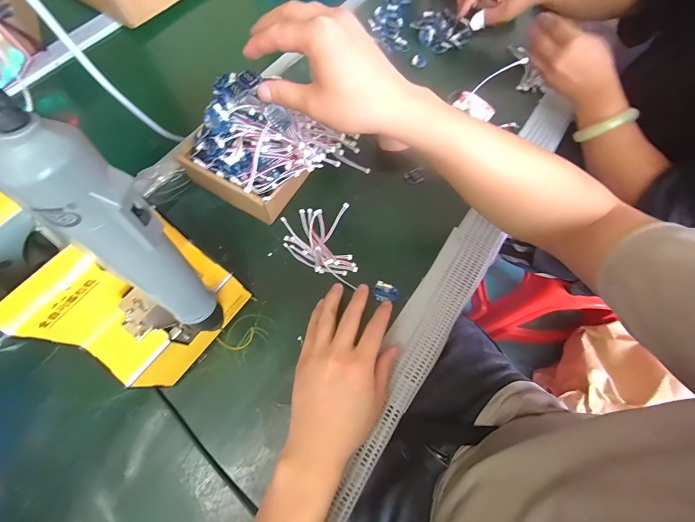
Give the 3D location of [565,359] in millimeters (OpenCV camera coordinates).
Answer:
(585, 265, 815)

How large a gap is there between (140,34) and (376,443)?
0.819 meters

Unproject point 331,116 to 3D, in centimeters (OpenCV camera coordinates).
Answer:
(-1.3, -11.7, 24.7)

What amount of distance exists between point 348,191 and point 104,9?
576 mm

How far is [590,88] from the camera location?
39.9 centimetres

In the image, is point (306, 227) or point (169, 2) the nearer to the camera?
point (306, 227)

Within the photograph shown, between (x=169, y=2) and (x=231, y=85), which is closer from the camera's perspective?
(x=231, y=85)

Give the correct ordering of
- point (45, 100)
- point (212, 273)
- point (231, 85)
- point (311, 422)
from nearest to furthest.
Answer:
point (311, 422) → point (212, 273) → point (231, 85) → point (45, 100)

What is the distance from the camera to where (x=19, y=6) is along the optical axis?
56.2cm

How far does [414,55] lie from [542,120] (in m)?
0.237

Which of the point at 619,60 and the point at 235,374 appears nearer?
the point at 235,374

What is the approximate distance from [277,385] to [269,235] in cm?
18.0

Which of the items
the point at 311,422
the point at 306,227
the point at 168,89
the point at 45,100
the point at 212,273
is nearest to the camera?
the point at 311,422

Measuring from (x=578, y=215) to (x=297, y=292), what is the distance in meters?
0.292

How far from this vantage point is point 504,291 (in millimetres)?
1039

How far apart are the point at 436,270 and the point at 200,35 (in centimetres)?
73.9

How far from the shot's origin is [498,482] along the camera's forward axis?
318mm

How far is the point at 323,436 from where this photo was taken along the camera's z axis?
248 mm

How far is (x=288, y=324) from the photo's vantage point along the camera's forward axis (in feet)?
1.141

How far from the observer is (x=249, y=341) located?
0.339 metres

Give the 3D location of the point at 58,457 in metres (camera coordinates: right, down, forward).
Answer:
(-0.272, 0.185, 0.287)

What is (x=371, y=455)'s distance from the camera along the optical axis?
295mm

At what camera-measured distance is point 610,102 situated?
1.302 feet
